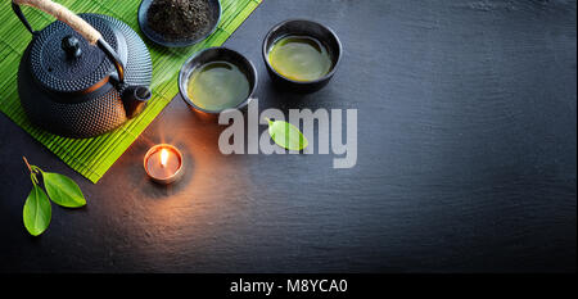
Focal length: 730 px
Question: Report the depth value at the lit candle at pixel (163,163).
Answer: 707 mm.

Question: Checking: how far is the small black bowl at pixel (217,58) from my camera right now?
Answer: 723 mm.

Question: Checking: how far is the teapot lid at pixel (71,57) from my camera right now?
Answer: 658 mm.

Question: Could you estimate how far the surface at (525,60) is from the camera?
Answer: 771 mm.

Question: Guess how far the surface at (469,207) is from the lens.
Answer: 725 mm.

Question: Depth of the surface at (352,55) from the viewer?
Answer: 765 mm.

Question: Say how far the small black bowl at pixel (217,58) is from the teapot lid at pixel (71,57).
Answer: 141 mm.

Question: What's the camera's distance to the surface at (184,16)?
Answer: 730 mm.

